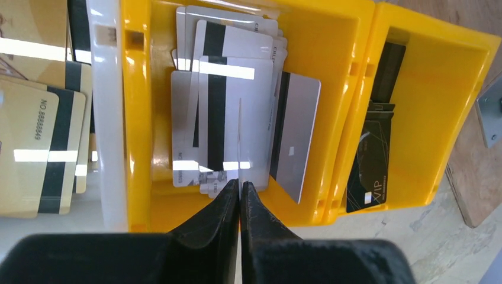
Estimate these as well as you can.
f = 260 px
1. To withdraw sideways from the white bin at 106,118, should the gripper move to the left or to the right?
right
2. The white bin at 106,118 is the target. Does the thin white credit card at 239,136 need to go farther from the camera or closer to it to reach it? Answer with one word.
closer
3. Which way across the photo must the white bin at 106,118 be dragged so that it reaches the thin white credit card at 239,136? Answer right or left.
right
